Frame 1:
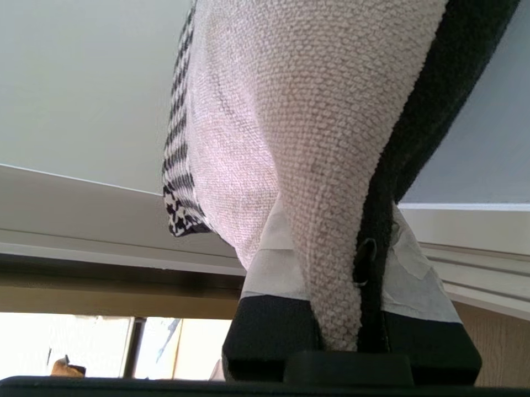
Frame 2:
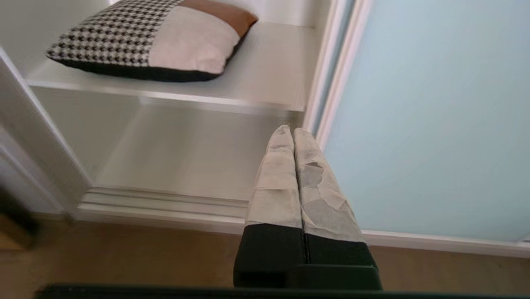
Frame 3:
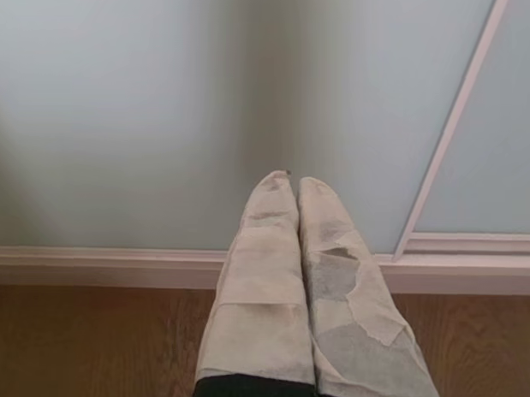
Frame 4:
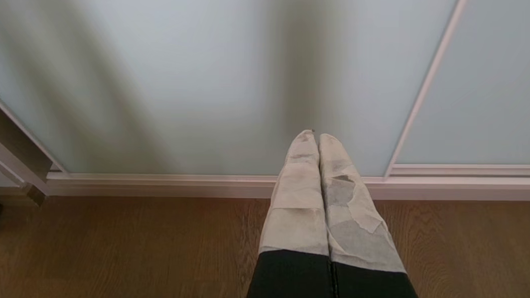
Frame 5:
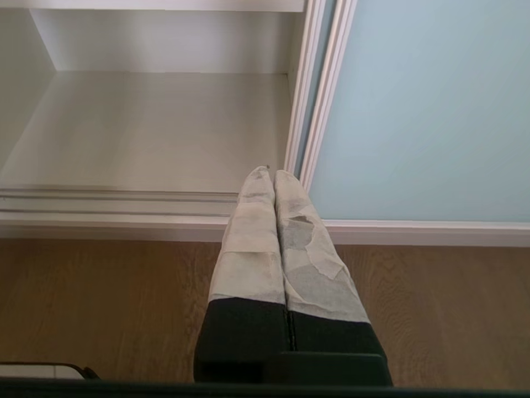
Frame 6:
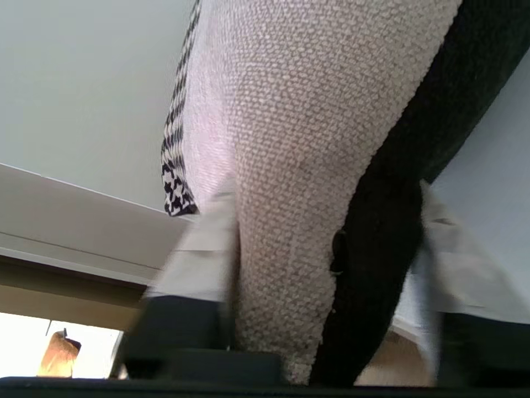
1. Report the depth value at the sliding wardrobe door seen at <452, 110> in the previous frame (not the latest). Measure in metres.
0.628 meters
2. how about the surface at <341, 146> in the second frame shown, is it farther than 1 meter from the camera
No
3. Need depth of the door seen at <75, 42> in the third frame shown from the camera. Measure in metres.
0.550 meters
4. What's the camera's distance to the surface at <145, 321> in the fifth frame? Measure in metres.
0.761 meters
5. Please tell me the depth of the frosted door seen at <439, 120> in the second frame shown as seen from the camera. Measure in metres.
0.581 meters
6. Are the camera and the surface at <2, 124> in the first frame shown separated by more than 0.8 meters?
No
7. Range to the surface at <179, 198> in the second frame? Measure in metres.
1.005 meters
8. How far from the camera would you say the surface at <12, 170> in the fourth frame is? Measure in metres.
0.824 meters
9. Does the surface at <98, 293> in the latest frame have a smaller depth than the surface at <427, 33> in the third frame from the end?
No
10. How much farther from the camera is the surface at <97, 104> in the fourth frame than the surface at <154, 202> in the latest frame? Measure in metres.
0.119 meters
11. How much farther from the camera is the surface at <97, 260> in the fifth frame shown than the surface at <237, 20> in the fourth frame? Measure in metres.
0.321 meters
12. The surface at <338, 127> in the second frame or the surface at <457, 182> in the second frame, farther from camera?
The surface at <457, 182> in the second frame
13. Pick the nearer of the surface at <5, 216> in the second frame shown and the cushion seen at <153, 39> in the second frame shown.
The cushion seen at <153, 39> in the second frame shown
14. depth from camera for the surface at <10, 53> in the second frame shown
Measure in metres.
0.608 meters
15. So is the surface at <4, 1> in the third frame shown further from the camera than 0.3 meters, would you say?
Yes
